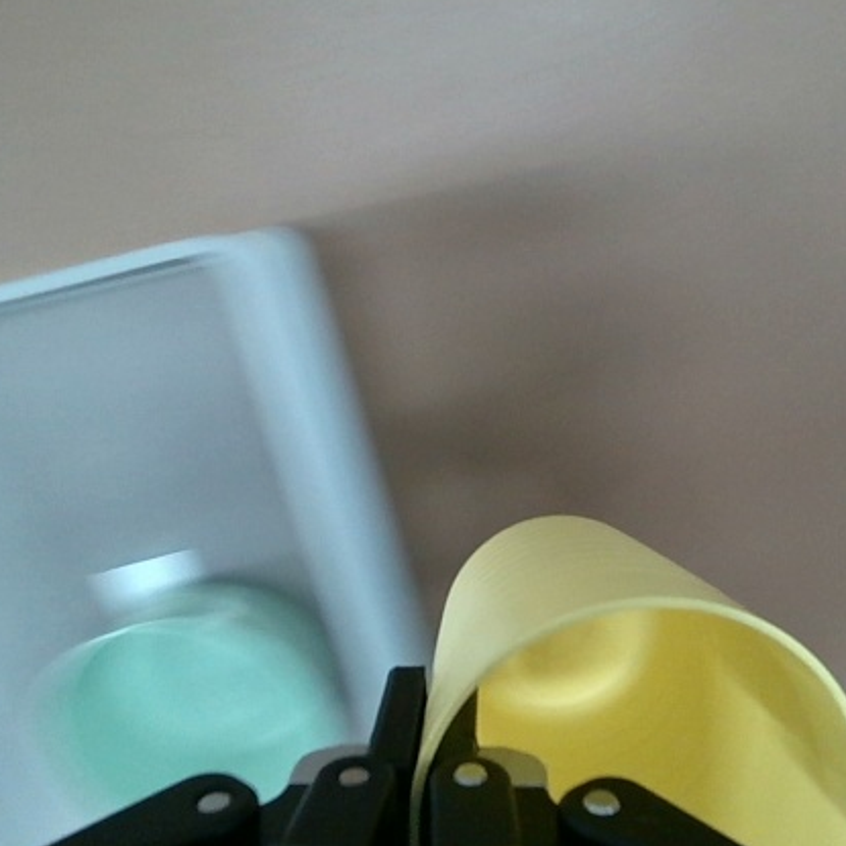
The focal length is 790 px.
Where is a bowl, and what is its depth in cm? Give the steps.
Position in the image: (192, 700)
Edge pixels: (37, 709), (335, 676)
Size in the image = √((335 - 37)² + (709 - 676)²) = 300 px
True size ≈ 14.8 cm
Distance from the camera = focal length · true size / size in the image = 790 · 14.8 / 300 = 39.0 cm
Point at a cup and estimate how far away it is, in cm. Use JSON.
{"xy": [649, 700], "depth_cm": 21.4}
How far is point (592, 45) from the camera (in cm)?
28.4
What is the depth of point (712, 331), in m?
0.323
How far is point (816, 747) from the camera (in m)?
0.165
